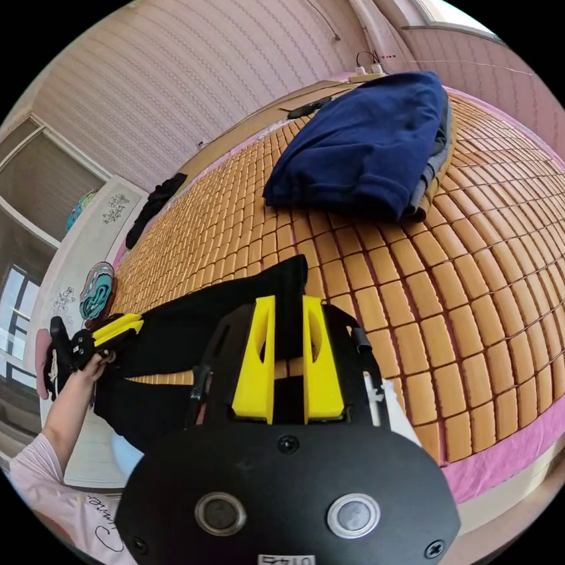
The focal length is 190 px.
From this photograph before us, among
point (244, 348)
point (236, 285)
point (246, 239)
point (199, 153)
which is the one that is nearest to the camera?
point (244, 348)

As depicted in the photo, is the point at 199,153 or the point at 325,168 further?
the point at 199,153

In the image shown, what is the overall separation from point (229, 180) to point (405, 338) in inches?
21.34

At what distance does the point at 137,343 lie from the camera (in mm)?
336

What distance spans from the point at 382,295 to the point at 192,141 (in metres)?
1.939

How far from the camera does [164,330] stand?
0.959ft

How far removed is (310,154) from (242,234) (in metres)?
0.162

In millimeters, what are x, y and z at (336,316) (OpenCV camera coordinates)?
(29, 18, 95)

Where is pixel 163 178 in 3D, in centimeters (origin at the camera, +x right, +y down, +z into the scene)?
(-120.9, -107.6, 152.9)

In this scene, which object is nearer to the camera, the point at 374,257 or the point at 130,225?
the point at 374,257

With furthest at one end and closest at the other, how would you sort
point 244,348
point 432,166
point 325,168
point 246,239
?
point 246,239 → point 325,168 → point 432,166 → point 244,348

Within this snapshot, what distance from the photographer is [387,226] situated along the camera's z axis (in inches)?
6.82

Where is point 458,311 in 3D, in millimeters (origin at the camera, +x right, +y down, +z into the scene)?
(139, 20, 106)

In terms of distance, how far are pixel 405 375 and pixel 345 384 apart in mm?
90

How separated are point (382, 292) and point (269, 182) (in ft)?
0.777

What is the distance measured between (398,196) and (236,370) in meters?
0.155

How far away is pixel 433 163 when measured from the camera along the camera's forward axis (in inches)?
4.94

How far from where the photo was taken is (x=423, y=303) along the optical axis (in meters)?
0.125

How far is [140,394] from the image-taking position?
0.849 ft

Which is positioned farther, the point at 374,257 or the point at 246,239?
the point at 246,239

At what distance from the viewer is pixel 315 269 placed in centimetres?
19.4

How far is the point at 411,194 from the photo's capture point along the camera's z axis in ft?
0.393

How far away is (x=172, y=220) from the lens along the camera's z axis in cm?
62.8
